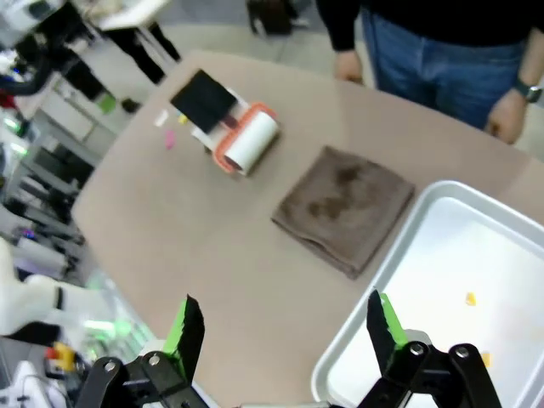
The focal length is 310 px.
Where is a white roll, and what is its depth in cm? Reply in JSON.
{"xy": [257, 135], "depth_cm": 52.0}
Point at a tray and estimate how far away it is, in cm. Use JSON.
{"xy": [461, 244], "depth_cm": 37.4}
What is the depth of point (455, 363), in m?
0.08
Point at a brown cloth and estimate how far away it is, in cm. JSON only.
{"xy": [342, 208], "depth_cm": 45.5}
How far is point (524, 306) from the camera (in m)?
0.30
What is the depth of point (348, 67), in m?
0.64
